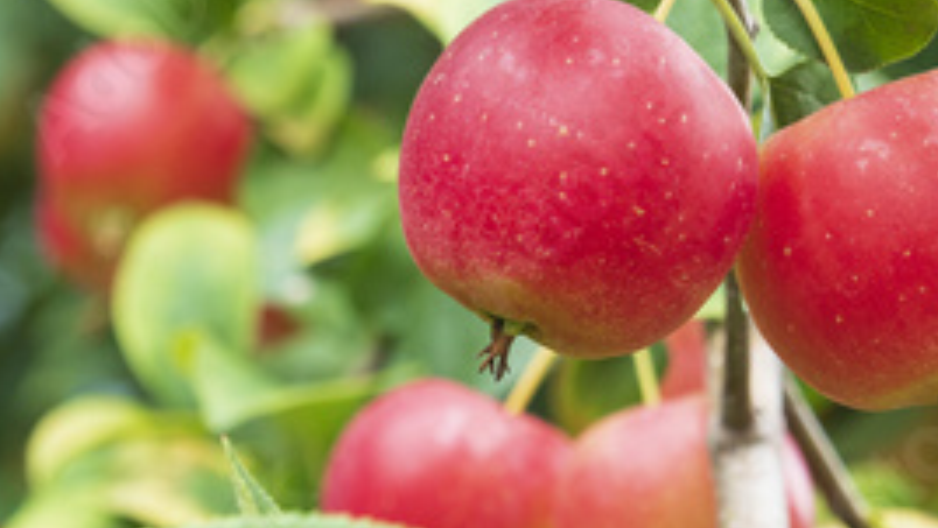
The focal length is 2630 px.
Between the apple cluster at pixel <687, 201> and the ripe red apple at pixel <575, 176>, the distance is 1.5 centimetres.
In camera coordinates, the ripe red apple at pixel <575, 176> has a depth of 34.6 centimetres.
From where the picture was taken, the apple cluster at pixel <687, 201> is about 34.9 centimetres away.
